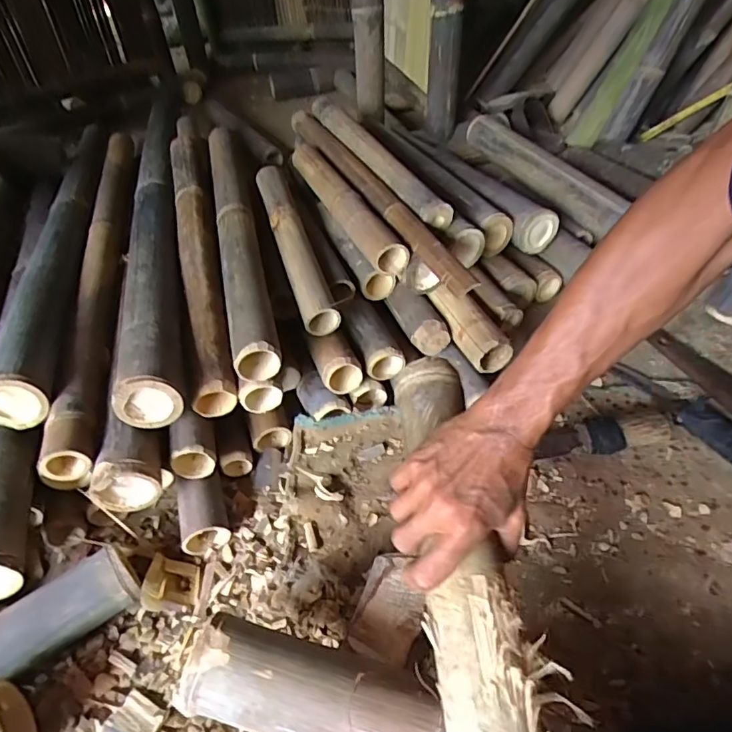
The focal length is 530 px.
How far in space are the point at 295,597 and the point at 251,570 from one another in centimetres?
7.9

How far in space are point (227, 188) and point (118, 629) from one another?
2.088 ft

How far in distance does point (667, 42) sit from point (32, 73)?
5.349 ft

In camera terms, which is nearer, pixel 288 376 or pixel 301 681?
pixel 301 681

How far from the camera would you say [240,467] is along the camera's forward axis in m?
0.711

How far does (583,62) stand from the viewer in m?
1.461

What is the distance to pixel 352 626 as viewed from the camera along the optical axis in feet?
1.711

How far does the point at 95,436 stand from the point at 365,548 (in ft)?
1.095

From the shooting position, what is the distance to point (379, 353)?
2.377ft

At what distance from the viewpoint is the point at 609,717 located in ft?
1.618

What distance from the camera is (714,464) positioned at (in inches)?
26.77

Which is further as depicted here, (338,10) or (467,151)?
(338,10)

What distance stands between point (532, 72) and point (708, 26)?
1.723ft

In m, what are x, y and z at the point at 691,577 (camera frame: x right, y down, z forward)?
(0.359, 0.234, 0.583)

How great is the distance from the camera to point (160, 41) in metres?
1.613

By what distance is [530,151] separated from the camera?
1.082 m

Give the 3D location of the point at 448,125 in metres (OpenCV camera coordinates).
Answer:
(0.202, -0.590, 1.305)

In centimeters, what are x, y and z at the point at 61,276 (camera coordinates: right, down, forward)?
(-44.9, -13.2, 77.9)

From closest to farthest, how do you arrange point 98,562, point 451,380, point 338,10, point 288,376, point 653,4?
point 451,380 → point 98,562 → point 288,376 → point 653,4 → point 338,10

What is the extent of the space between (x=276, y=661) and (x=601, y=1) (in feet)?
6.465

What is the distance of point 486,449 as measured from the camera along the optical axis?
41.4cm

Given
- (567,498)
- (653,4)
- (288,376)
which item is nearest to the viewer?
(567,498)

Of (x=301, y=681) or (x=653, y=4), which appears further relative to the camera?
(x=653, y=4)
